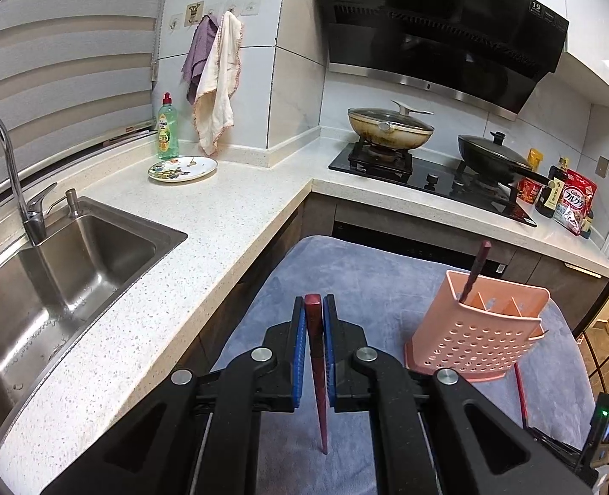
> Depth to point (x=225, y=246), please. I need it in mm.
around 411mm
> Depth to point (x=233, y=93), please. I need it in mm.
around 635mm
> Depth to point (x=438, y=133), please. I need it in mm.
around 1010mm
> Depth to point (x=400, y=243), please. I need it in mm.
around 736mm
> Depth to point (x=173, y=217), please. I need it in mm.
around 466mm
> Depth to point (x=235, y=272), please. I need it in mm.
around 387mm
